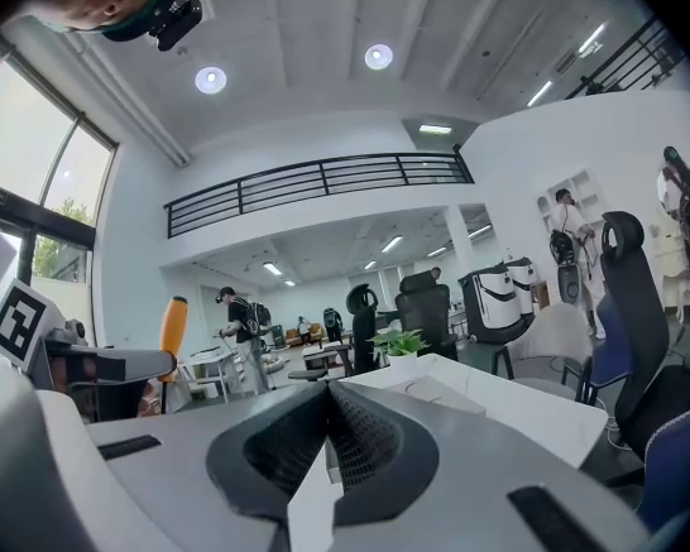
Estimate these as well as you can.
The range from the camera to the spot at column 403, row 186 is 10 ft.
In this image, the depth of the spot at column 161, row 219 is roughly 9 ft.
From the viewpoint of this photo, the spot at column 420, row 181 is 11 ft away.
The estimated depth of the spot at column 439, row 228 from the camera is 15 ft.
